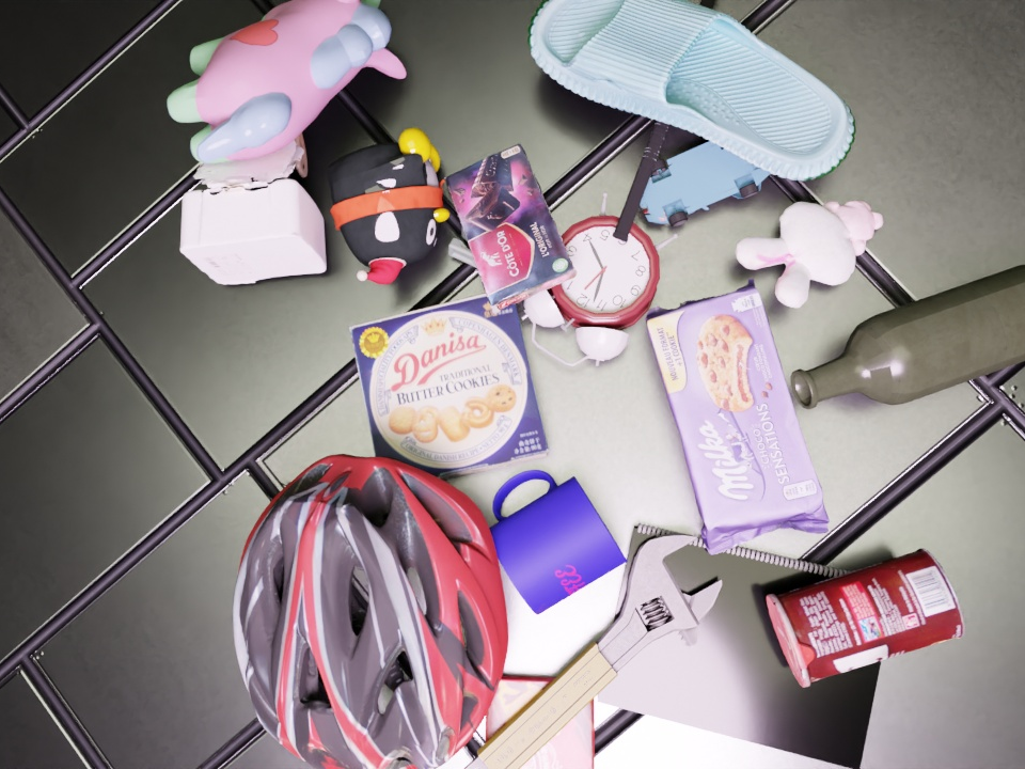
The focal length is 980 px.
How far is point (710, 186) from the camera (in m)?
0.812
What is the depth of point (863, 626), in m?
0.699
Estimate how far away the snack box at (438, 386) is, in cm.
83.1
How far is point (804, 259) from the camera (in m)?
0.781
